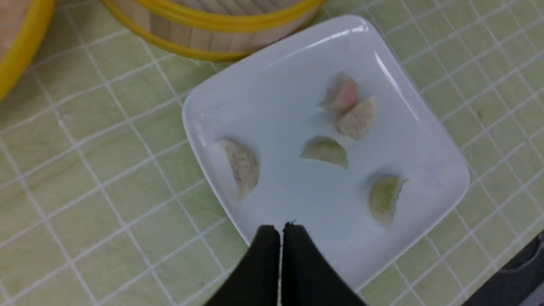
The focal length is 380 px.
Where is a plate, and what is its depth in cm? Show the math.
Pixel: (253, 105)
Endpoints: (254, 54), (396, 258)
Size in pixels = sqrt((396 - 254)**2 + (258 - 54)**2) = 249 px
True size ~ 23.6 cm
Depth = focal length * true size / size in pixels = 380 * 23.6 / 249 = 36.0 cm
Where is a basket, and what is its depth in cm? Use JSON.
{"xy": [210, 30], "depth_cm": 32.1}
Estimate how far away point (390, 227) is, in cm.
37.7
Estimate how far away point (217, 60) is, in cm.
37.5
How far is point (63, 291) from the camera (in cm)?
30.2
